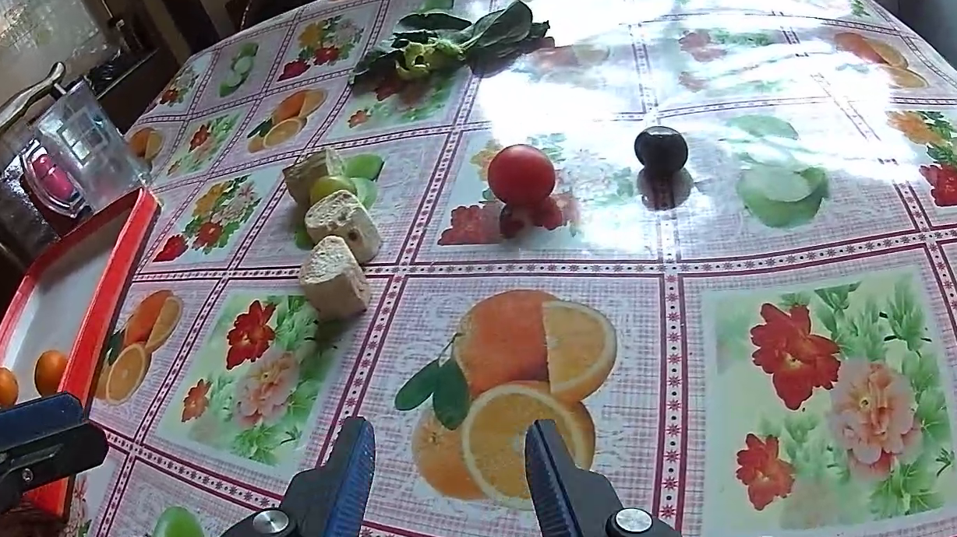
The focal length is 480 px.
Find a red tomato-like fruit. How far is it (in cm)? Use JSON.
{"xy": [520, 173], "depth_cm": 21.7}
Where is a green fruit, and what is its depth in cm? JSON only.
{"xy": [178, 528], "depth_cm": 17.5}
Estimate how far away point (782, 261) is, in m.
0.160
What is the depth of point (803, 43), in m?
0.234
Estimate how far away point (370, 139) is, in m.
0.326
